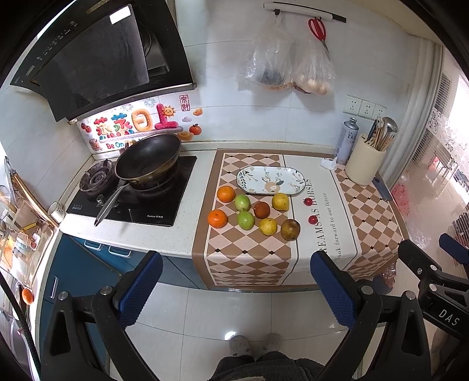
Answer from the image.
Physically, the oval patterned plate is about 27.9 cm in length.
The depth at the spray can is 66.5 cm.
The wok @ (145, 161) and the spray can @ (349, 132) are 94.9 cm apart.
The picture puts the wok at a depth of 74.8 cm.
